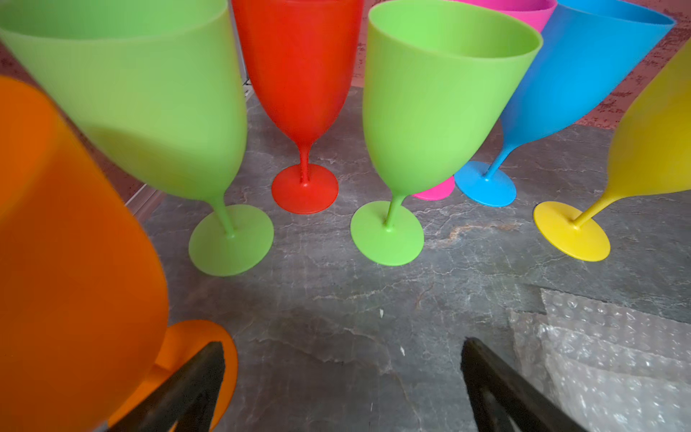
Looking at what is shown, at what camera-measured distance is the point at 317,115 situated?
0.170 m

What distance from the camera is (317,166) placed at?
296 mm

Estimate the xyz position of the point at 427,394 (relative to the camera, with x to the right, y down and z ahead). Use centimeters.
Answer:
(5.7, 11.5, 16.5)

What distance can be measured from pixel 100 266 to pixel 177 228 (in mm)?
194

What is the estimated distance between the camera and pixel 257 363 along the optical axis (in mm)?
170

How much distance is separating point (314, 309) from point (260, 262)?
2.52 inches

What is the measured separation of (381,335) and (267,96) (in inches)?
7.13

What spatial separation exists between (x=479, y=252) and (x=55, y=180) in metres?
0.274

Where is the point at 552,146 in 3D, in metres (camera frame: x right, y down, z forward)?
(0.315, -0.095, 0.364)

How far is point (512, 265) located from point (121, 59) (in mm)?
299

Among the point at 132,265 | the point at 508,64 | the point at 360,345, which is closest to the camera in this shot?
the point at 132,265

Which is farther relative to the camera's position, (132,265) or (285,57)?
(285,57)

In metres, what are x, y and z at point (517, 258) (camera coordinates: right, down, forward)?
(0.172, 0.041, 0.238)

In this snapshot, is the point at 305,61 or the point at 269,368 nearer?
the point at 305,61

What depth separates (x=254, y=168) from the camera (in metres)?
0.289

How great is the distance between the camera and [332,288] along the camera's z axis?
206mm

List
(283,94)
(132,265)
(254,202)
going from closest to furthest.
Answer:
(132,265) → (283,94) → (254,202)

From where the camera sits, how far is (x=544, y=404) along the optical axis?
0.063 metres

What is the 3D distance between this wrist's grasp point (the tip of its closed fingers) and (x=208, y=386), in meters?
0.049

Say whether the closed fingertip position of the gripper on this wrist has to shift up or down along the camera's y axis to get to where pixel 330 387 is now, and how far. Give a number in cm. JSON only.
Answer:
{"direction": "down", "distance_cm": 5.9}

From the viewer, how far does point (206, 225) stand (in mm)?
233

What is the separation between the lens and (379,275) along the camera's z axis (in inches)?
8.54

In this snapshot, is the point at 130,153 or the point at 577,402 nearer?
the point at 130,153

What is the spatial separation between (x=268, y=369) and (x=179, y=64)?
173 mm

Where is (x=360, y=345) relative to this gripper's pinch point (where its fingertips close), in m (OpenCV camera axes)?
(0.013, 0.041, 0.086)

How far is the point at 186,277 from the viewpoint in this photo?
0.667 ft

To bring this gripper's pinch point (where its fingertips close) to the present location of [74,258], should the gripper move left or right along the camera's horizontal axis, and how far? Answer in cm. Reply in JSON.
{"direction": "left", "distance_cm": 6.1}
